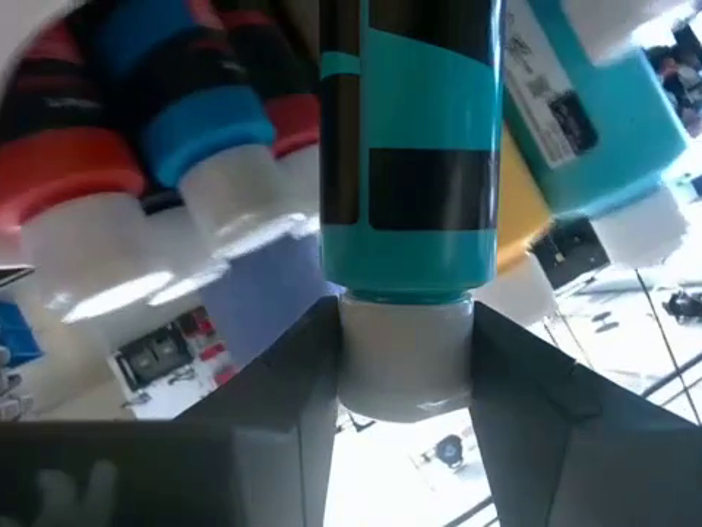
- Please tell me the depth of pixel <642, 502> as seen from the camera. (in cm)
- 5 centimeters
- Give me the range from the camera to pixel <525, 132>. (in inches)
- 6 inches
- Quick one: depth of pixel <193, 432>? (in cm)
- 4 centimeters
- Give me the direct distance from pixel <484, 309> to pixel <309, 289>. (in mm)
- 83 millimeters
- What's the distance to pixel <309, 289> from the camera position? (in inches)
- 7 inches
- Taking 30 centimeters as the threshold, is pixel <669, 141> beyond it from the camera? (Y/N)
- N
